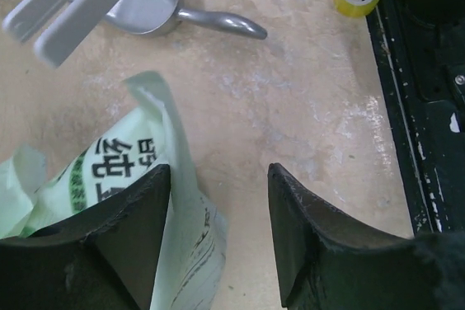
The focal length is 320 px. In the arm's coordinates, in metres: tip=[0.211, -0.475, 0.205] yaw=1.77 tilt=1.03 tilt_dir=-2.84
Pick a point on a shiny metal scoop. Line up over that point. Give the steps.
Shiny metal scoop: at (151, 9)
Where the gripper would land: (257, 176)
Offset right in the image ≈ -0.119 m
Offset up in the image ≈ 0.188 m
Image right, in the arm's axes = (cos(yaw), sin(yaw)) = (cos(1.77), sin(1.77)) = (-0.198, 0.980)
Image up, in the arm's axes = (-sin(yaw), cos(yaw)) = (-0.980, -0.198)
Move = offset right × image right + offset up × image up = -0.119 × (-0.198, 0.980) + 0.188 × (-0.980, -0.198) = (-0.161, -0.154) m
Target = tip + move = (0.211, -0.475) + (-0.161, -0.154) = (0.050, -0.629) m
Length of the move = √((-0.161)² + (-0.154)²) = 0.223 m
Lined up already (within 0.02 m)? 0.223 ≥ 0.02, so no
